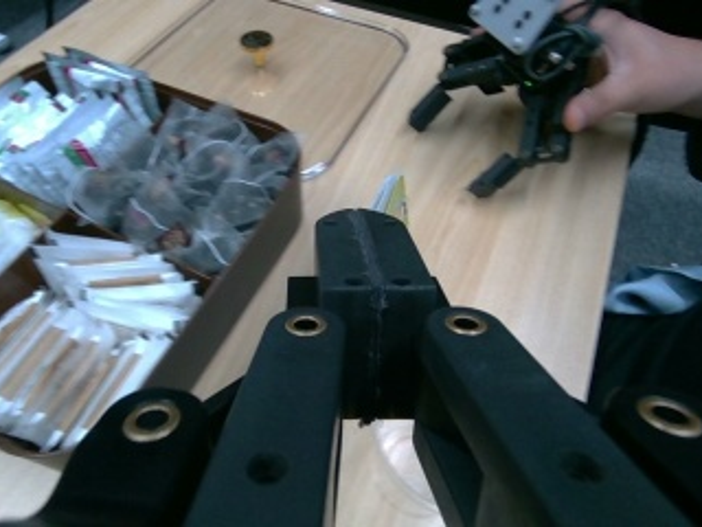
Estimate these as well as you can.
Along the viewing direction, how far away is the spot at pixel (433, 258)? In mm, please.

About 358 mm

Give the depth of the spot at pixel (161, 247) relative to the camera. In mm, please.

About 283 mm

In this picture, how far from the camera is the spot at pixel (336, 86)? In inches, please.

About 18.2 in

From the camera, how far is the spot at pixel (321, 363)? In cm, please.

About 7.0 cm

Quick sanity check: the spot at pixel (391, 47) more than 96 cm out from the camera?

No

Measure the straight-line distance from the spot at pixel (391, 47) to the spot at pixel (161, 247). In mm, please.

About 346 mm

